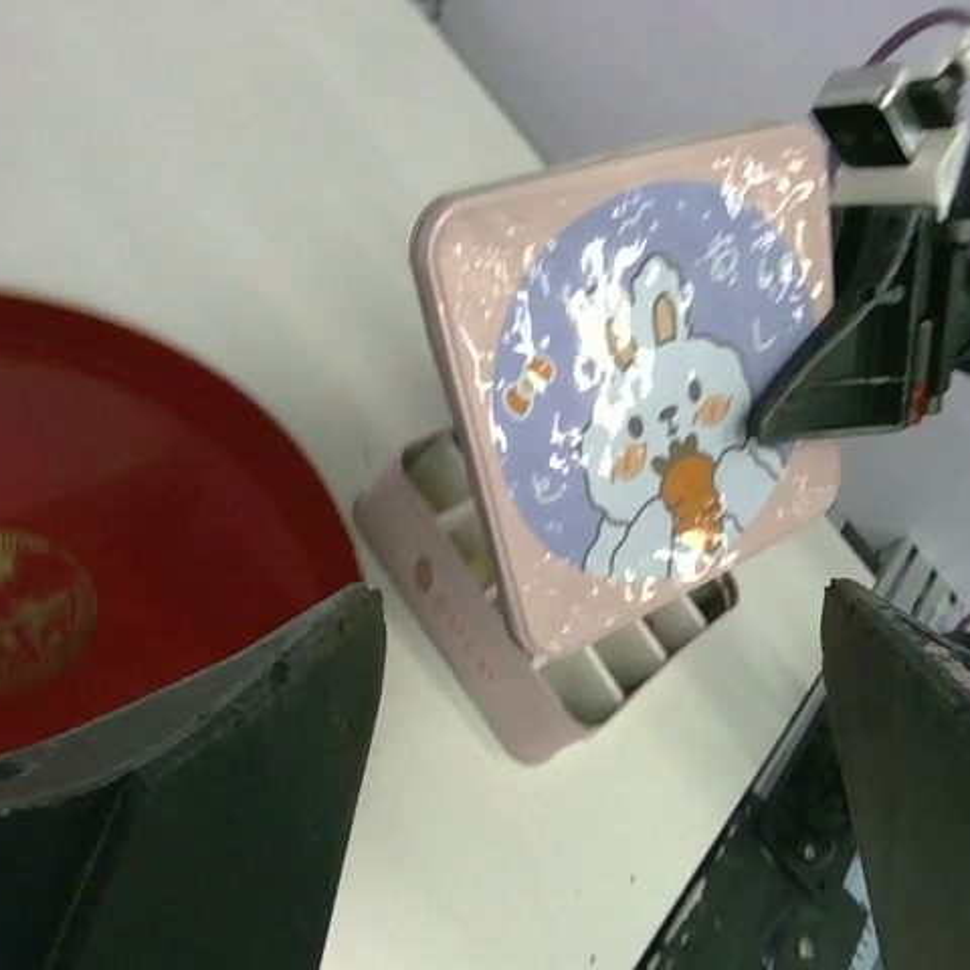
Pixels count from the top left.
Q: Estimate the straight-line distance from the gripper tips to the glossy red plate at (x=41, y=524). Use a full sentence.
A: The distance from the fingertips to the glossy red plate is 34.0 cm.
